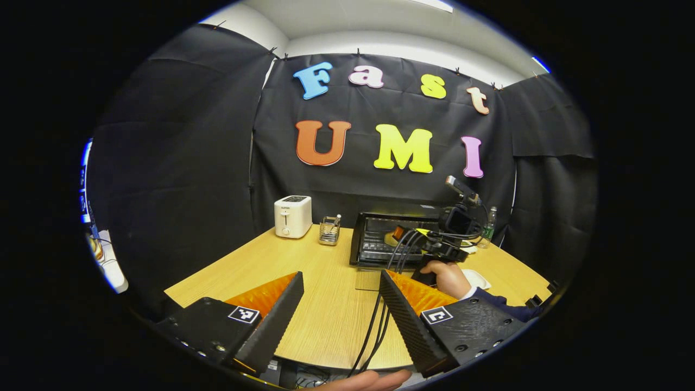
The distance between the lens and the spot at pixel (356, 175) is 35.9 inches.
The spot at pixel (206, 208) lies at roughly 25.6 inches from the camera.
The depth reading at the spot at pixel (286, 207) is 24.4 inches.
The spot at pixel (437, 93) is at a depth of 32.3 inches.
